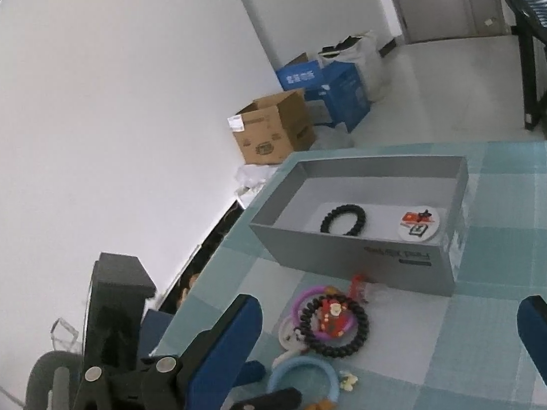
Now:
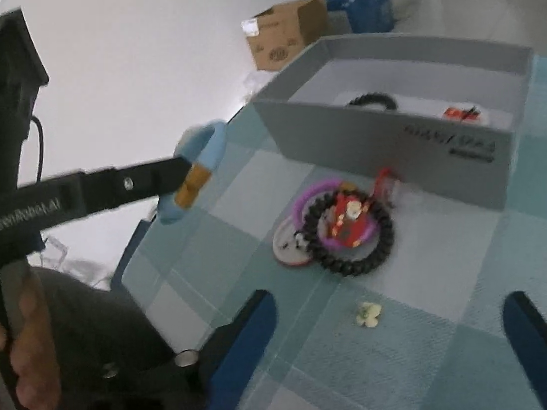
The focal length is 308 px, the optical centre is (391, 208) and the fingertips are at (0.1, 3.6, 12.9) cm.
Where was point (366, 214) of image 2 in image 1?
[346, 311]
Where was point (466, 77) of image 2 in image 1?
[418, 185]
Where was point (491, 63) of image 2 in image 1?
[434, 174]
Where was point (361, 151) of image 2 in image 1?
[337, 262]
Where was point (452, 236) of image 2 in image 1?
[413, 320]
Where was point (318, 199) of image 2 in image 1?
[309, 303]
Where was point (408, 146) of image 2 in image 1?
[371, 257]
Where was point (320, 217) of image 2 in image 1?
[311, 316]
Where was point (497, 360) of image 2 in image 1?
[454, 409]
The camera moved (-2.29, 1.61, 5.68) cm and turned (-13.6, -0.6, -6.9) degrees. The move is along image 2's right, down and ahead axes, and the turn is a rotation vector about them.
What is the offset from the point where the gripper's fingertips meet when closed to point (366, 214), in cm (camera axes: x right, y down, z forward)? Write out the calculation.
In image 1: (346, 311)
Lens distortion: too large to triangulate
Depth ≈ 17.4 cm
Right of the camera = (x − centre x) × depth ÷ focal length = (366 − 391) × 17.4 ÷ 308 = -1.4 cm
Down from the camera = (y − centre y) × depth ÷ focal length = (214 − 208) × 17.4 ÷ 308 = 0.3 cm
From the fingertips = (right, down, depth) − fingertips = (-1.4, 0.3, 17.4) − (0.1, 3.6, 12.9) = (-1.5, -3.3, 4.5) cm
Would closing now pinch that exact spot? no
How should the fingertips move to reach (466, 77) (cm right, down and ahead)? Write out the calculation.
In image 1: (418, 185)
Lens distortion: too large to triangulate
Depth ≈ 21.5 cm
Right of the camera ≈ 5.7 cm
Down from the camera ≈ -10.0 cm
From the fingertips = (right, down, depth) − fingertips = (5.7, -10.0, 21.5) − (0.1, 3.6, 12.9) = (5.6, -13.6, 8.6) cm
Would closing now pinch that exact spot? no
